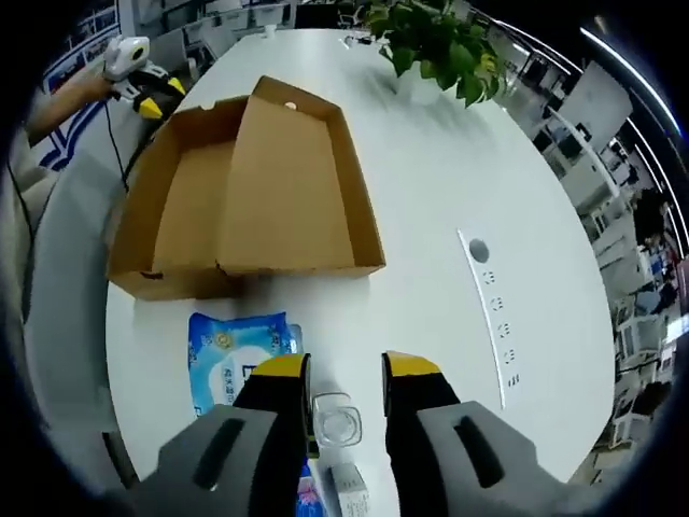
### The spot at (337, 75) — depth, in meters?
Roughly 0.51 m.

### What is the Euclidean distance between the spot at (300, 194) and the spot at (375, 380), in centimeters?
Roughly 23 cm.

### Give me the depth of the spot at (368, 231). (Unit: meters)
Roughly 0.25 m.

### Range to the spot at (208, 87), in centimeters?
Roughly 45 cm.

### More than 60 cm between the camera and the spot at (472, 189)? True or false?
False.

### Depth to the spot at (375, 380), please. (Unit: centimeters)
Roughly 22 cm.

